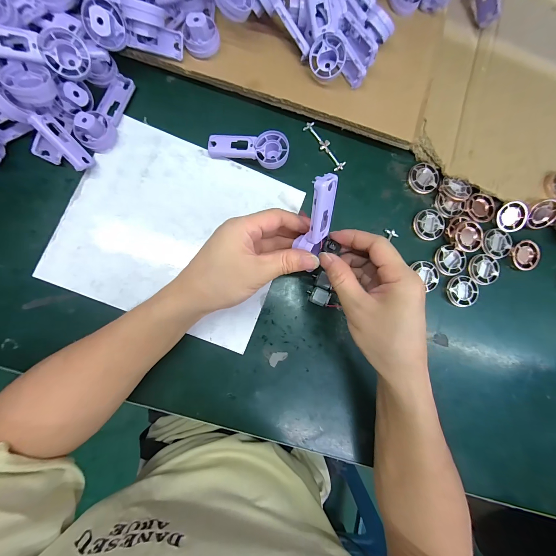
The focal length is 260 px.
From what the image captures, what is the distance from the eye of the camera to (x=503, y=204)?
1.116ft

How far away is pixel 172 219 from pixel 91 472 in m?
0.754

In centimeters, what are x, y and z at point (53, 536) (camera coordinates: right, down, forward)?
(-16.3, 18.8, 18.8)

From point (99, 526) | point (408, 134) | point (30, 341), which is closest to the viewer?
point (99, 526)

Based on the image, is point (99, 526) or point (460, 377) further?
point (460, 377)

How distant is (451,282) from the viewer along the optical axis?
331 mm

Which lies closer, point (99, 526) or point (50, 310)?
point (99, 526)

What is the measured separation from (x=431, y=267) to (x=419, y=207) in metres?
0.081

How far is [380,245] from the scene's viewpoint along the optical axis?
0.218 meters

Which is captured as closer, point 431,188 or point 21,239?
point 21,239

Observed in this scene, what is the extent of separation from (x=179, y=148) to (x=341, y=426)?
1.264 ft

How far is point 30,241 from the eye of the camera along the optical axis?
28.3cm

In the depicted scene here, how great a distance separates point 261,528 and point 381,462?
0.465 ft

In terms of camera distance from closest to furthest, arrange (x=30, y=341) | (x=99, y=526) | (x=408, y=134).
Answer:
(x=99, y=526), (x=30, y=341), (x=408, y=134)

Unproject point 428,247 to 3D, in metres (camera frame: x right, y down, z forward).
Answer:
(0.196, -0.040, 0.337)

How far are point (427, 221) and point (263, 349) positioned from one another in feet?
0.866

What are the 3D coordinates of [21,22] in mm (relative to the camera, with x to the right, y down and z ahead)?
(-252, -251, 253)

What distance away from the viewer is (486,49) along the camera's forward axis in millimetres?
358

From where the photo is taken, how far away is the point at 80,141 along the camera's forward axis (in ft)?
0.945

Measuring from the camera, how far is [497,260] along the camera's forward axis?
1.108 ft

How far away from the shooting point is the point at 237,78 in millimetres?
303

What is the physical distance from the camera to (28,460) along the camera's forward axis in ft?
0.694

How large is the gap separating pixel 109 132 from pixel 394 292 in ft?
1.149
